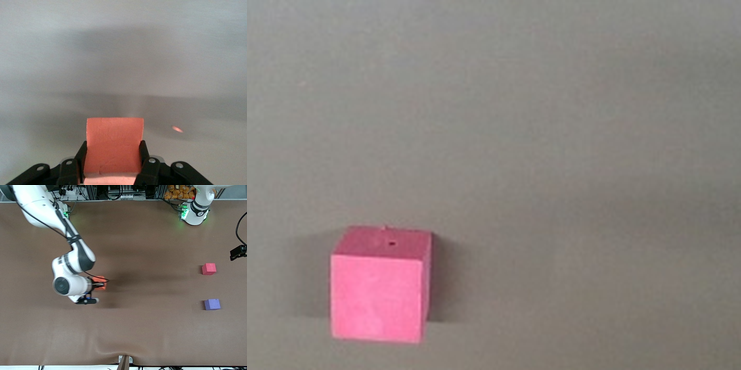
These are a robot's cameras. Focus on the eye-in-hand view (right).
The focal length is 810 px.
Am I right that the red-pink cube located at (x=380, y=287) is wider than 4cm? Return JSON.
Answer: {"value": true}
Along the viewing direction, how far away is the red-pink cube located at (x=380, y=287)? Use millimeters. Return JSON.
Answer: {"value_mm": 531}
